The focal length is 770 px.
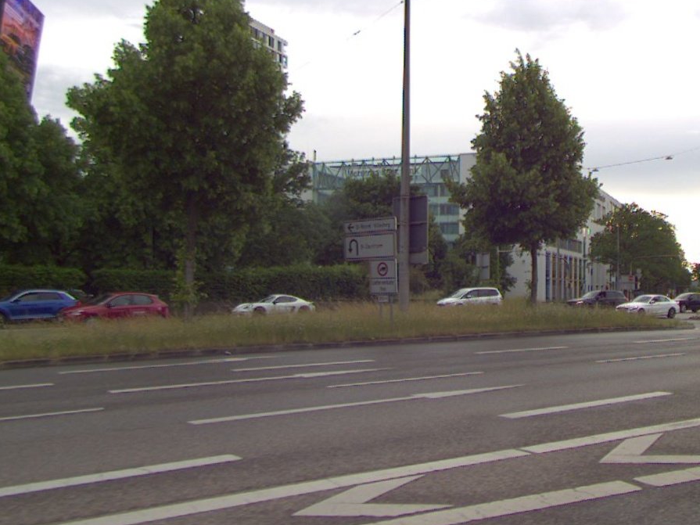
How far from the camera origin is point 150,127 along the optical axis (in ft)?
65.2

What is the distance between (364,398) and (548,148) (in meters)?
21.3

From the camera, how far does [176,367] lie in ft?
44.0

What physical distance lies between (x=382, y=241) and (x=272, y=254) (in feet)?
99.1

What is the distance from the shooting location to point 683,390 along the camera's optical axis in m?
8.97

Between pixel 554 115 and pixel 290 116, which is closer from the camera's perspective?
pixel 290 116

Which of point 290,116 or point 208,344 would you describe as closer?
point 208,344

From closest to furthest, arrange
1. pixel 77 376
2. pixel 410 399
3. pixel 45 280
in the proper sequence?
1. pixel 410 399
2. pixel 77 376
3. pixel 45 280

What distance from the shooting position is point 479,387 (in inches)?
383

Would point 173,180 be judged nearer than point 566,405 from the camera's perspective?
No

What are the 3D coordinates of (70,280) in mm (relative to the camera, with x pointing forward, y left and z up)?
(40393, 13774, -868)

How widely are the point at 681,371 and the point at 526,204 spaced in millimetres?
16962

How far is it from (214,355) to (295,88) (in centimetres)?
898

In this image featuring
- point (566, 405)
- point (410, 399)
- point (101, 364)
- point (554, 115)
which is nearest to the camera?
point (566, 405)

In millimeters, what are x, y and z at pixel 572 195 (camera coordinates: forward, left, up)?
(29269, -8696, 2496)

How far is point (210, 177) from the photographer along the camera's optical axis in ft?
71.0

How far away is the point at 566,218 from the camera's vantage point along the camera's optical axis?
2827 centimetres

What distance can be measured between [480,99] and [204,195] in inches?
506

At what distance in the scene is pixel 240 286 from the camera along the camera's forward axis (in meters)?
47.3

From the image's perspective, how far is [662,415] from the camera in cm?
734

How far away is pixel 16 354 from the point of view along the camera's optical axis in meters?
16.2

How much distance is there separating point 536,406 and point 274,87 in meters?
15.4

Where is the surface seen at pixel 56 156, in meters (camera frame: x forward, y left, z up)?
(40.19, 14.33, 5.04)
